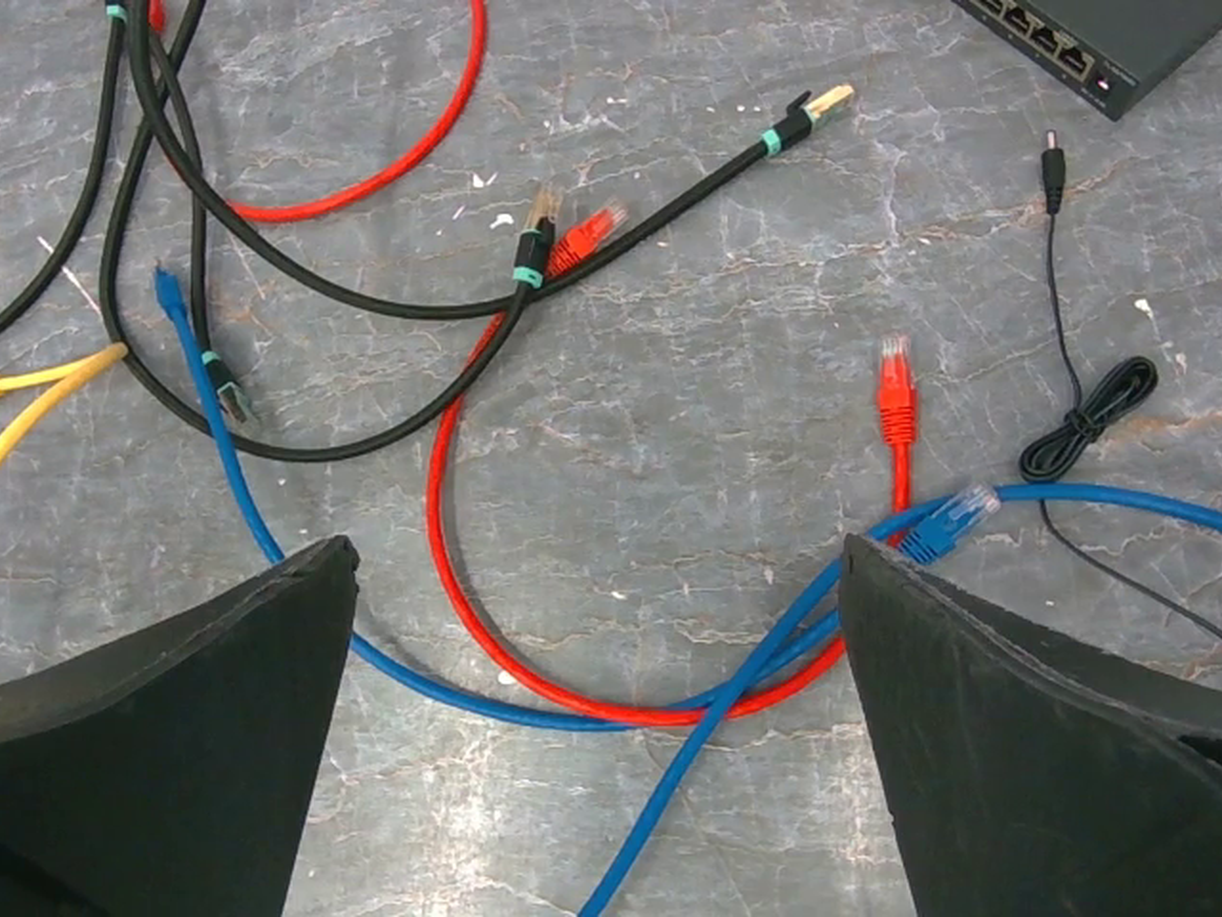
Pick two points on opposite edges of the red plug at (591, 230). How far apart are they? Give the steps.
Physical size ≈ 4.5 cm
Edge pixels: (548, 274), (620, 202)
Size in pixels = √((620 − 548)² + (274 − 202)²) = 102 px
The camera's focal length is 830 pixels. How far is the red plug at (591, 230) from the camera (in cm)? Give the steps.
Distance from the camera = focal length × physical size ÷ size in pixels = 830 × 4.5 ÷ 102 = 36.6 cm
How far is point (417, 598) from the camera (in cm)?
34.5
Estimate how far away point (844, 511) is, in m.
0.321
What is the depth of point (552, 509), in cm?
34.3
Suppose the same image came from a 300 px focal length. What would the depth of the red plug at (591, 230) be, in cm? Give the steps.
Distance from the camera = focal length × physical size ÷ size in pixels = 300 × 4.5 ÷ 102 = 13.2 cm
